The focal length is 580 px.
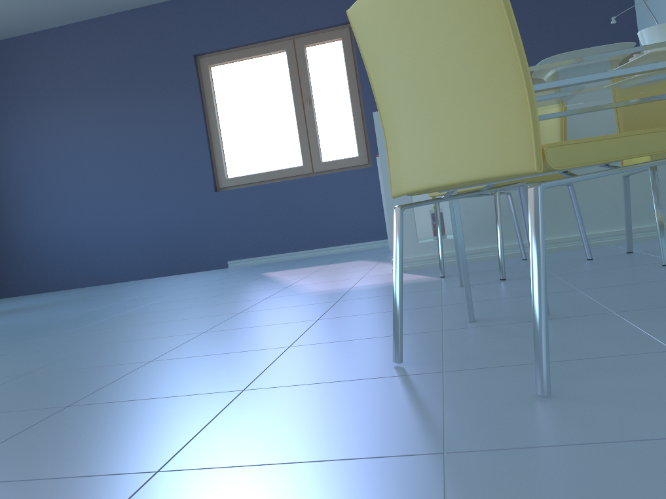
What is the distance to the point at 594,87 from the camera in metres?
1.71

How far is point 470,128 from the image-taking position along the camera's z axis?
94cm

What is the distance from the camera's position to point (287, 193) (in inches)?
206

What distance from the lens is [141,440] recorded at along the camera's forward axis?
93cm

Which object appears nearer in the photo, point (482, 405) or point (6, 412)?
point (482, 405)

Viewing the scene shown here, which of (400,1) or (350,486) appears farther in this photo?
(400,1)

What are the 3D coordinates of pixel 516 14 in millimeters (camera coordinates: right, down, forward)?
(1504, -1928, 4764)

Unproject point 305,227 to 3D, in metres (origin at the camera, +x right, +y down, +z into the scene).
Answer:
(-0.25, -0.19, 5.23)

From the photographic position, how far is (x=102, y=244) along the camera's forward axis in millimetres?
5609

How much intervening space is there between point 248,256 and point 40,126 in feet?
7.97

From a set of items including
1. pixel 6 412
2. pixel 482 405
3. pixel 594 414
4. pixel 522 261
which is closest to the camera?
pixel 594 414

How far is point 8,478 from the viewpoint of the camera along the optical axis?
85 cm

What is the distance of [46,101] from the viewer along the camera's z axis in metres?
5.60

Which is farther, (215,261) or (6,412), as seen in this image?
(215,261)

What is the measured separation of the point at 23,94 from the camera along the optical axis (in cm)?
564

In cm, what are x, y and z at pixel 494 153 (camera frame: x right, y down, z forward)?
(25, -15, 91)

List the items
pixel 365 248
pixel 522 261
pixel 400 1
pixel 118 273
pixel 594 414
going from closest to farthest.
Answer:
pixel 594 414
pixel 400 1
pixel 522 261
pixel 365 248
pixel 118 273

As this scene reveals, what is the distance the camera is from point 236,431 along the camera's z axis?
0.91 metres

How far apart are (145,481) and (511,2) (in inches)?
194

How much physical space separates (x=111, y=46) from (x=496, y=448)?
5662 mm

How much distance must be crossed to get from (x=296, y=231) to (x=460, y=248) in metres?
3.86

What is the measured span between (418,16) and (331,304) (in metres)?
1.31

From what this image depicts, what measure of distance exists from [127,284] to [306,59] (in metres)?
2.54
